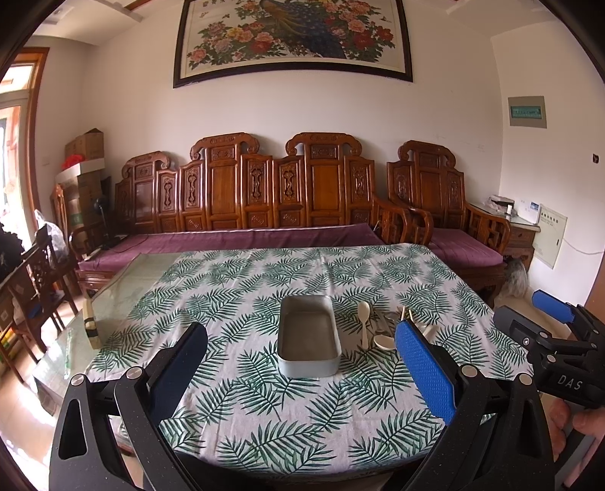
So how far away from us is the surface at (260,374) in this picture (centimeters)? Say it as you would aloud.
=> Forty centimetres.
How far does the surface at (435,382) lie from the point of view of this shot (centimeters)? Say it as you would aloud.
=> Seven centimetres.
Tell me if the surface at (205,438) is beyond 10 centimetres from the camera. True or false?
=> True.
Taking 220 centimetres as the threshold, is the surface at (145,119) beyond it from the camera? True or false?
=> False.
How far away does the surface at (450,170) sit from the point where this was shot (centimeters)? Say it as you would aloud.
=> One hundred fifty-one centimetres.
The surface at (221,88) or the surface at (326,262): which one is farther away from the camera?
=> The surface at (221,88).
